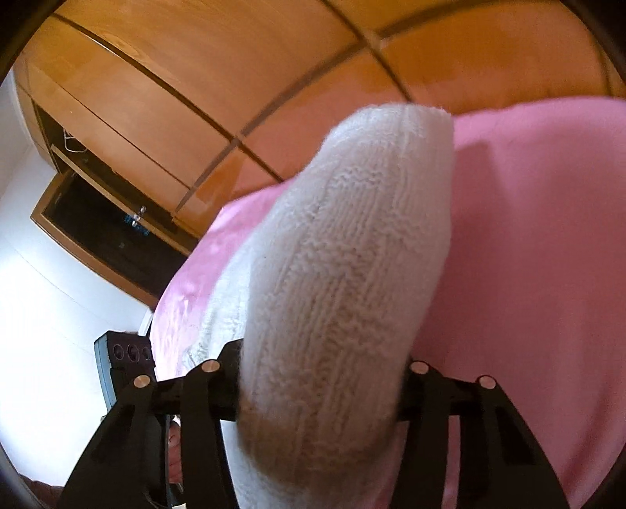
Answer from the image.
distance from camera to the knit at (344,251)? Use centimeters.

about 8.2 centimetres

